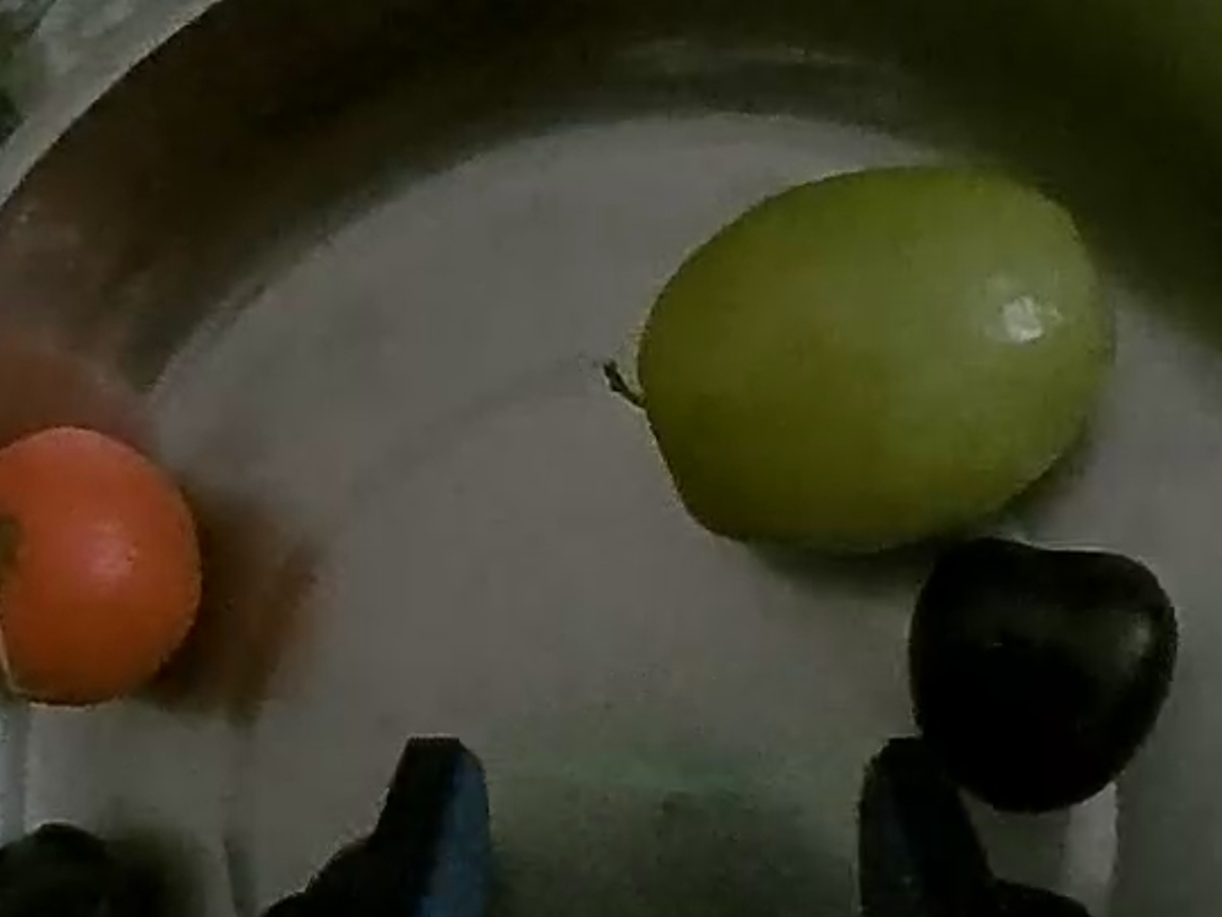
**Held up as a printed transparency and seen from its reverse side, which side of the orange near (71,560) would the green fruit near (874,354) be on, left or right?**
left

**Is the orange near (71,560)'s pixel column index in the image lower than the green fruit near (874,354)'s?**
yes

